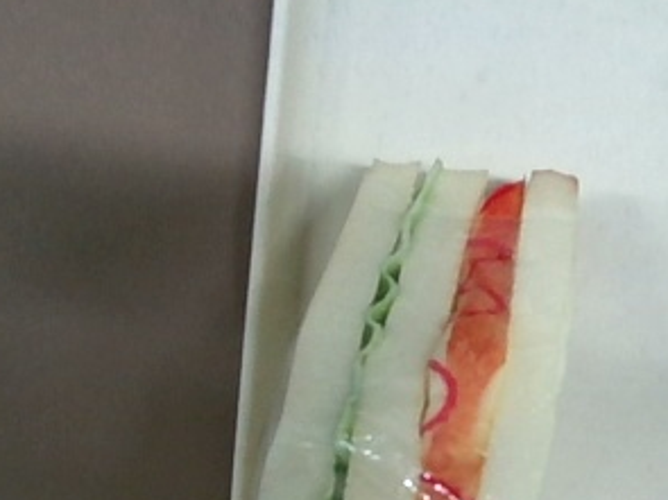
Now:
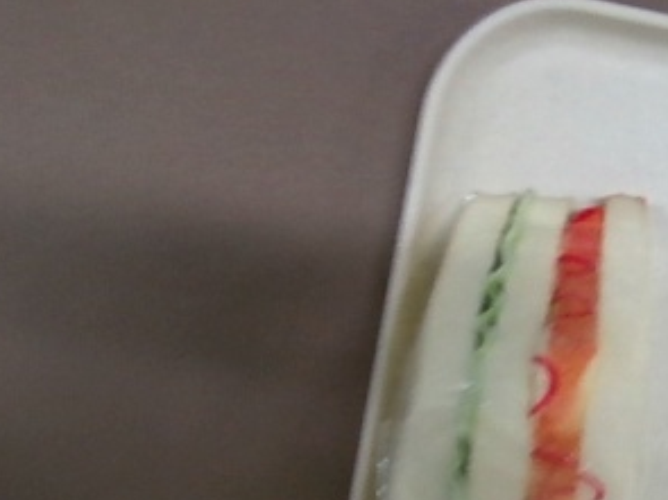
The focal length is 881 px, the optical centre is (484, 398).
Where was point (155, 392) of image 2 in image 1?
out of view
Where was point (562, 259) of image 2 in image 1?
moved
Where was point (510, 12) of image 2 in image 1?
out of view
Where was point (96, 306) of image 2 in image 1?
out of view
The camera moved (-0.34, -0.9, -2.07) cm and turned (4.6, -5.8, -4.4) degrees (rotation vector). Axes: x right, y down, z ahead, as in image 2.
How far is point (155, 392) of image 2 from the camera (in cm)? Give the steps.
Same point in image 1: out of view, so can't triangulate
Depth ≈ 25.6 cm
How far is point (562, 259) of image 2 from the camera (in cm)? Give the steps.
Same point in image 1: it moved, so can't triangulate
Depth ≈ 19.0 cm
